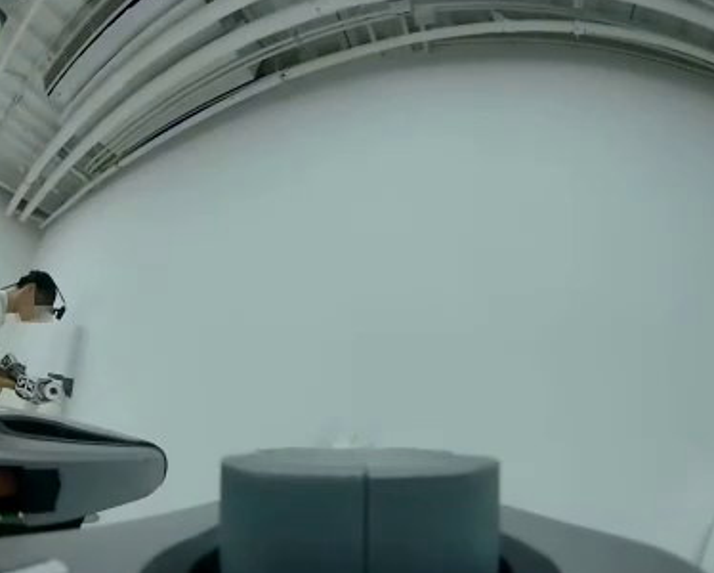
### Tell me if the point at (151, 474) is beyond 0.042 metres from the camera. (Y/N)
Y

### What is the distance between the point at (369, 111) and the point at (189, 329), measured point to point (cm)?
around 98.2 centimetres

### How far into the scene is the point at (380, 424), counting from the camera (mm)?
around 560 millimetres

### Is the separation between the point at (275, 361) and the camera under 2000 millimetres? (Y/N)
Y

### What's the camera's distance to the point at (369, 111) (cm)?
around 101.5 centimetres

